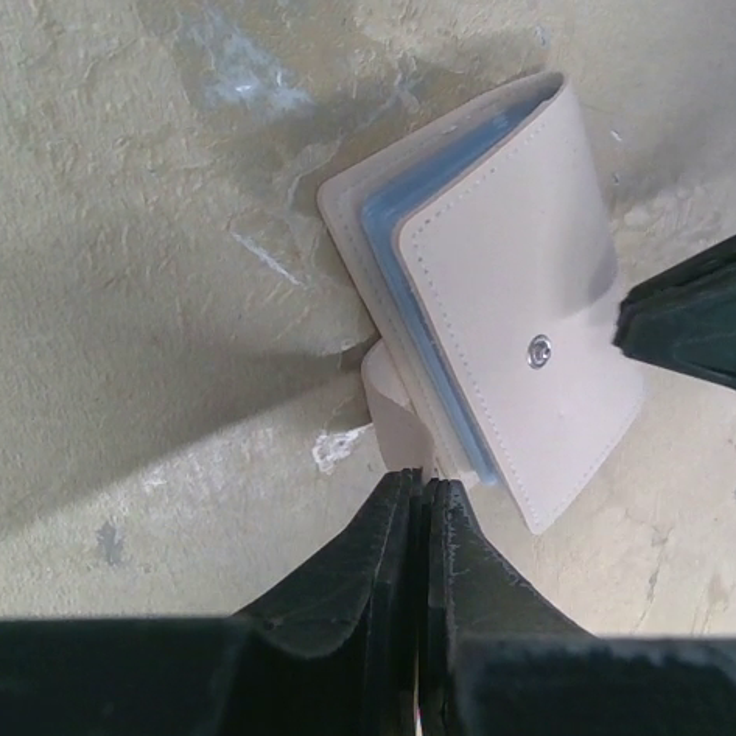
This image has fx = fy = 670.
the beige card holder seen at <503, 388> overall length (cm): 11.5
